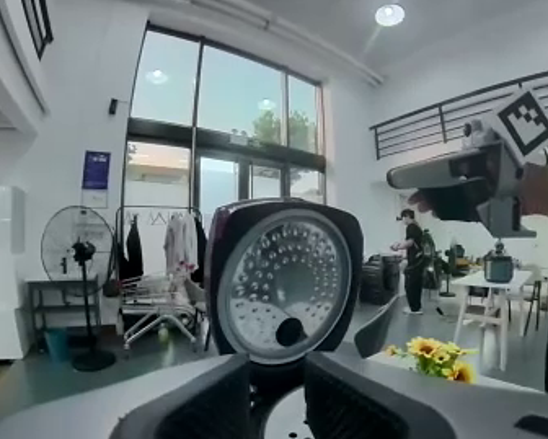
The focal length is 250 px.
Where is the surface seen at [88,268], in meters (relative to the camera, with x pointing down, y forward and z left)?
(0.512, 2.305, 2.030)

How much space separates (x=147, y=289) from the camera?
253.1 cm

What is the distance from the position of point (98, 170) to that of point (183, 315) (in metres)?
1.939

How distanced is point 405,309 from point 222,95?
174.63 inches

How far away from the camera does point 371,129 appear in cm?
515.8

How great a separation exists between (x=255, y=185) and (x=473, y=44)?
4.808 meters

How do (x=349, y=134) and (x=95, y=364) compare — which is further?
(x=349, y=134)

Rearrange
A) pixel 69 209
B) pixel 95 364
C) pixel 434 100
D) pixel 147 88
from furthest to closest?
pixel 434 100 > pixel 147 88 > pixel 69 209 > pixel 95 364

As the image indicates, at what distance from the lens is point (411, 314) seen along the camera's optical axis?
3.218 meters

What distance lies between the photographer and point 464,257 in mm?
4628

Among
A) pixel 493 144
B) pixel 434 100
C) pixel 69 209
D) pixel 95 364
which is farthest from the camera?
pixel 434 100

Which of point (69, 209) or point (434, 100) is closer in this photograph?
point (69, 209)

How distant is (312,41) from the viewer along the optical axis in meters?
3.978

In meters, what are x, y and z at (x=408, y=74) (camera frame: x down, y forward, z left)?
(-3.087, 4.431, -2.796)

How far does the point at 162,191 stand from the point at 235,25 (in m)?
2.928

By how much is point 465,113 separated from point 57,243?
6.179m

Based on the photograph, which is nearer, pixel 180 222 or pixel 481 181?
pixel 481 181

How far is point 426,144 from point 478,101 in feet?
3.937

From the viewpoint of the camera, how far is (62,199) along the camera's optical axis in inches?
87.17

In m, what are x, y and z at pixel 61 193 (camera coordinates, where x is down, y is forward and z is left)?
(-0.317, 2.206, 2.313)

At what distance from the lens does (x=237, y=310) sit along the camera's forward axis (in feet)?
0.972

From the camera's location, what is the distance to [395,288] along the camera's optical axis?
4.017 meters

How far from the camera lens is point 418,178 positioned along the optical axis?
23.6cm
